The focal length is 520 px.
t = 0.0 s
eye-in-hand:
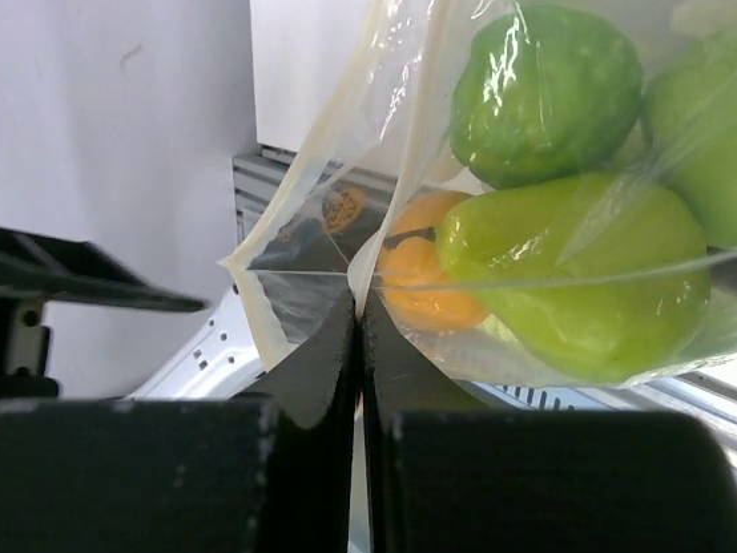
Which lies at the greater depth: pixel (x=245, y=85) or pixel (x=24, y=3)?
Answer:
pixel (x=245, y=85)
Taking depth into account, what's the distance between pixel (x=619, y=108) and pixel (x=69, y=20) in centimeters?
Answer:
52.2 cm
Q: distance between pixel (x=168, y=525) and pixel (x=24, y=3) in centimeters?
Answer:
59.6 cm
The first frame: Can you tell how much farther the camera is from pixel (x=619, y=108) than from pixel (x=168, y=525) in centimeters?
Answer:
16.9 cm
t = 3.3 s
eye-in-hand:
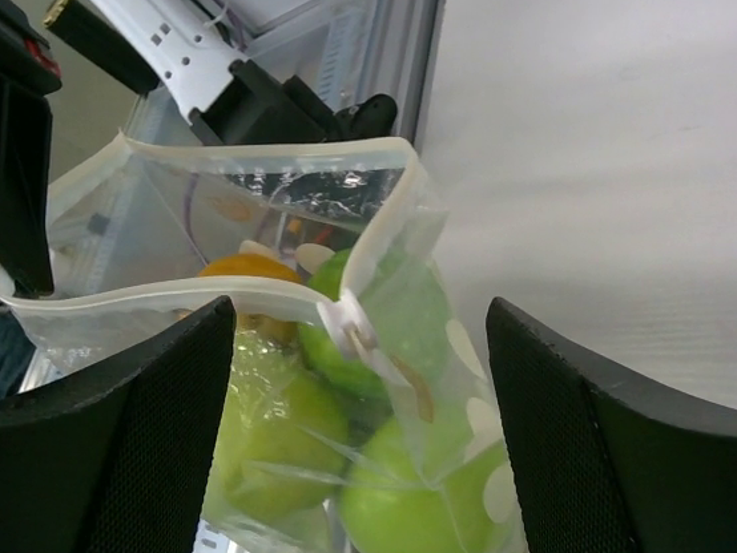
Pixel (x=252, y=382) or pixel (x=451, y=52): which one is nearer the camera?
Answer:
pixel (x=252, y=382)
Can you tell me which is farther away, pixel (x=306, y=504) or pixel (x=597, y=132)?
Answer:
pixel (x=597, y=132)
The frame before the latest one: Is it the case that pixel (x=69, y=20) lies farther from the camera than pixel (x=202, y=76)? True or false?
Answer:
false
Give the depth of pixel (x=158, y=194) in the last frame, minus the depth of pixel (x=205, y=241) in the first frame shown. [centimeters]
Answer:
-43.2 cm
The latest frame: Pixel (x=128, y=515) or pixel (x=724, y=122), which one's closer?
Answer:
pixel (x=128, y=515)
